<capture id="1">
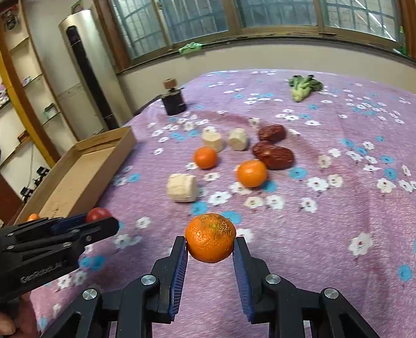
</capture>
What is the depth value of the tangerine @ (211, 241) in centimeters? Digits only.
10.6
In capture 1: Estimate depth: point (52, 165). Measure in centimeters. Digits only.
162.6
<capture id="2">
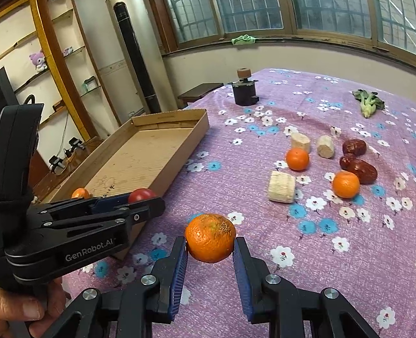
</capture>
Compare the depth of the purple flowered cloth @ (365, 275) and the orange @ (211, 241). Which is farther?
purple flowered cloth
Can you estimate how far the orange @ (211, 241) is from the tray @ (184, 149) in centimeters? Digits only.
21.4
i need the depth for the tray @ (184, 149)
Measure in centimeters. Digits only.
30.2
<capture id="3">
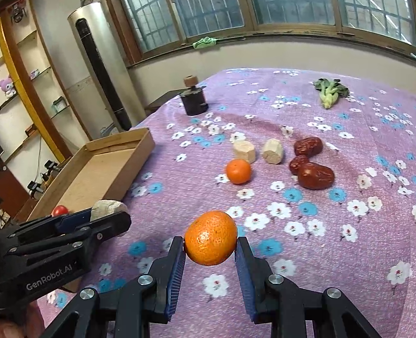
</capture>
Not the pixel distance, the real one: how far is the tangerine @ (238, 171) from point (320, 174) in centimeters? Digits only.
9.9
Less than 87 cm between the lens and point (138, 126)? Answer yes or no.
yes
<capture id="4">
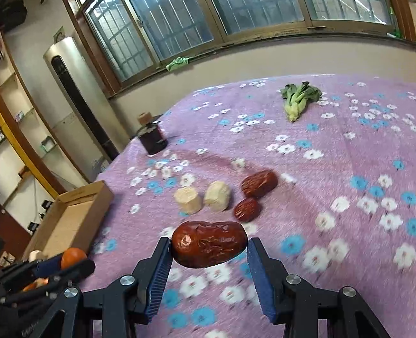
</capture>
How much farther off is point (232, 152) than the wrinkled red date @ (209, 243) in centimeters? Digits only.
21.2
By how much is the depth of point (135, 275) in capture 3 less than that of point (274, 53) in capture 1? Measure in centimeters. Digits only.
93.7
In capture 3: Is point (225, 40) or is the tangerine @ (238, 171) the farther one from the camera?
point (225, 40)
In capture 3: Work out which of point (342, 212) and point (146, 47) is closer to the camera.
point (342, 212)
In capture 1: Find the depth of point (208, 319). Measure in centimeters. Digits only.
12.7
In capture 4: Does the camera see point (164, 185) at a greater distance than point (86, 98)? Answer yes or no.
no
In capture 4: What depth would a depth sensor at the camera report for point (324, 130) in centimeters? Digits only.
28.3
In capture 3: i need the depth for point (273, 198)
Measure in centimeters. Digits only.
22.2
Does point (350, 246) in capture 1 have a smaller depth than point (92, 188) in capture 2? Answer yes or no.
yes
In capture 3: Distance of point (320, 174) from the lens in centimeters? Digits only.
20.2
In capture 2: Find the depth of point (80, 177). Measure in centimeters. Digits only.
33.1
